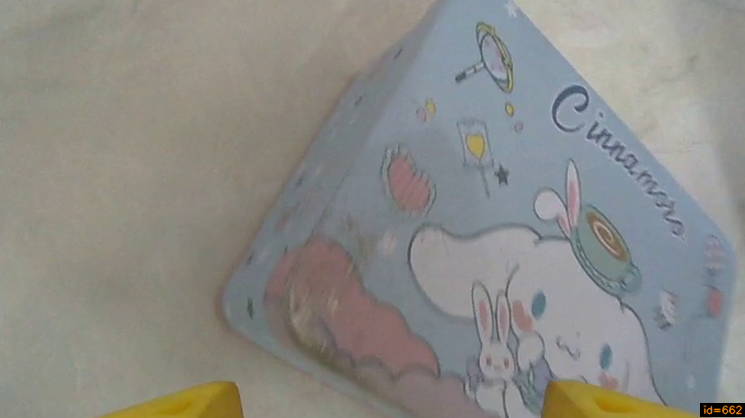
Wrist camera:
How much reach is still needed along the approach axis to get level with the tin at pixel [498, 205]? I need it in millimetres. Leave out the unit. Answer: 65
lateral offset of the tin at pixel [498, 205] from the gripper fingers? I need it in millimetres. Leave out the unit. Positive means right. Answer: +31
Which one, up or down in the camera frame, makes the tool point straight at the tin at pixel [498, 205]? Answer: up
